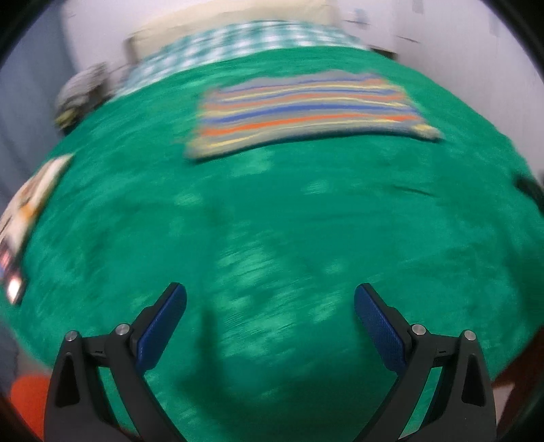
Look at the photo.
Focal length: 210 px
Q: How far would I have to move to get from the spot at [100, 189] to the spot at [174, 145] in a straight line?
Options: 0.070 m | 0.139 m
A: 0.139 m
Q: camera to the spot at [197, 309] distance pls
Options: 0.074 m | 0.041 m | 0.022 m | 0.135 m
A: 0.135 m
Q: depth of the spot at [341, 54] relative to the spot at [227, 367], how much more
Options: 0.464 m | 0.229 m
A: 0.464 m
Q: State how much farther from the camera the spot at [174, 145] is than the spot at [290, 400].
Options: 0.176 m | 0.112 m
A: 0.176 m
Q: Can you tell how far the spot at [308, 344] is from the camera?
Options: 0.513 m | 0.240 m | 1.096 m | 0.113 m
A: 0.113 m
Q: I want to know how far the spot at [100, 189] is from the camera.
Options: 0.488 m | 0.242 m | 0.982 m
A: 0.242 m
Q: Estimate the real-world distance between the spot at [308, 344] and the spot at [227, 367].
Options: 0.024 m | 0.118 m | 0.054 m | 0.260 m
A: 0.054 m
